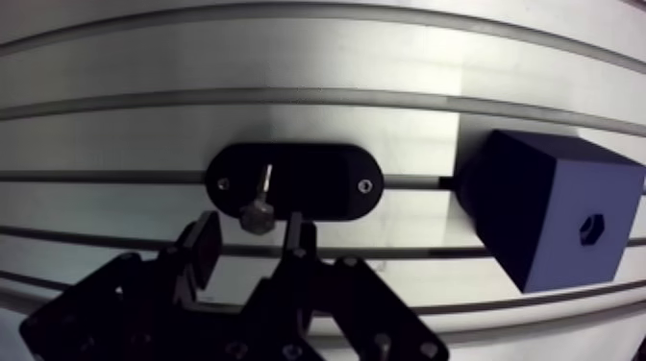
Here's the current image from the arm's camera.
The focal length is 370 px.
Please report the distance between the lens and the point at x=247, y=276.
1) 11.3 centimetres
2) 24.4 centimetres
2
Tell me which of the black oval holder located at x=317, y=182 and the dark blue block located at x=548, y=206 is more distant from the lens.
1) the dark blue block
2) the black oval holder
2
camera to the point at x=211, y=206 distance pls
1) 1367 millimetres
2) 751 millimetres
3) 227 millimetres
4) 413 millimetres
3
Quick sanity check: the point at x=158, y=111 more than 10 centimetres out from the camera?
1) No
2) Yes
2
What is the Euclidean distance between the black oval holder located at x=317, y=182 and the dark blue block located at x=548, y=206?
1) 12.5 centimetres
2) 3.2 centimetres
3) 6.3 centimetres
1
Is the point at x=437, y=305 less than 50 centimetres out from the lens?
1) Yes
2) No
1
